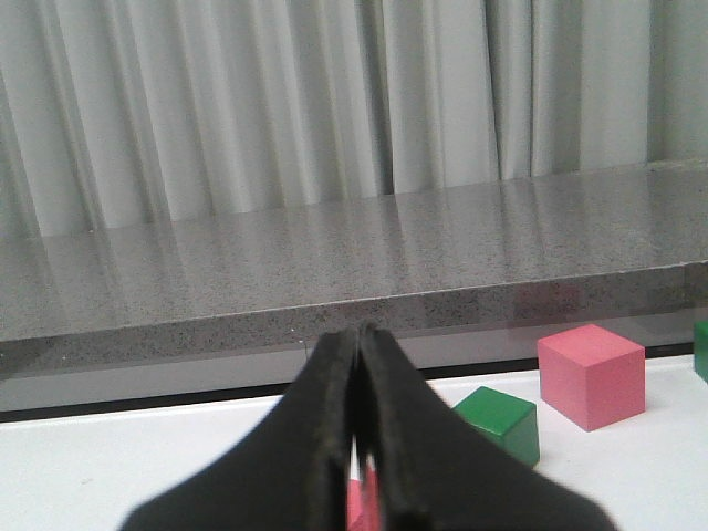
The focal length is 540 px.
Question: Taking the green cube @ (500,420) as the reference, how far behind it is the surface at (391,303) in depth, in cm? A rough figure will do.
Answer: 13cm

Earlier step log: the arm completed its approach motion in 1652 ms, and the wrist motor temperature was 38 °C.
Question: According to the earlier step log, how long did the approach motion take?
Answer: The approach motion took 1652 ms.

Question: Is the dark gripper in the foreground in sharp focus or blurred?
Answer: It is blurred.

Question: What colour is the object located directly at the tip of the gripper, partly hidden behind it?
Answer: The object partly hidden behind the gripper is pinkish red.

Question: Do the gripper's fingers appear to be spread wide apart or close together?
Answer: Close together.

